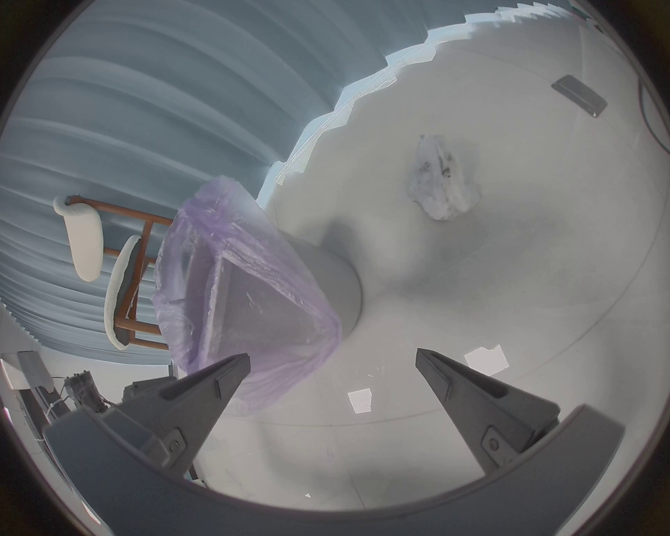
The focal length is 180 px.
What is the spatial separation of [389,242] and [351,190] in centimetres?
15.8

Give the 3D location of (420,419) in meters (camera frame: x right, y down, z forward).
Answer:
(0.116, 0.204, 0.185)

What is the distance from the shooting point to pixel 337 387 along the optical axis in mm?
269

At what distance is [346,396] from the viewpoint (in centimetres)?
25.5

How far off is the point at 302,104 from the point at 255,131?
176 mm

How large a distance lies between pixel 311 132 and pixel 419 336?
0.646 m

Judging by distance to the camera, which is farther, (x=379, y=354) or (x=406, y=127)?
(x=406, y=127)

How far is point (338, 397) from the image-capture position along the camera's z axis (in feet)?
0.860

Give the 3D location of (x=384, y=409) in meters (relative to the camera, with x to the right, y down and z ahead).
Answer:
(0.073, 0.204, 0.216)

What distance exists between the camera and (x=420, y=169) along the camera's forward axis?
0.233m

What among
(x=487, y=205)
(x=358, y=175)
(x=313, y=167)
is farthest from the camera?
(x=313, y=167)

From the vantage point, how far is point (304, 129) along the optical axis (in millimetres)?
547

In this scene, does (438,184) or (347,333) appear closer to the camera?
(438,184)

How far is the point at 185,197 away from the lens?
1.574 feet

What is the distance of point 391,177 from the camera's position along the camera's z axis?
1.034ft

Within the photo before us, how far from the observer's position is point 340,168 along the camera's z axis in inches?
16.01

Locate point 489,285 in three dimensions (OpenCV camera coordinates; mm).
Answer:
(192, 21, 182)

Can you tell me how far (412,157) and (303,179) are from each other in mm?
318

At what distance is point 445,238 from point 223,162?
0.689 m

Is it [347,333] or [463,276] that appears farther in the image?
[347,333]

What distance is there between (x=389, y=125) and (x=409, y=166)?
0.459 ft

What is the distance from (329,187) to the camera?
420 millimetres

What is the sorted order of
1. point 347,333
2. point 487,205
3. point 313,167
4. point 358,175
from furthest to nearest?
point 313,167, point 358,175, point 347,333, point 487,205
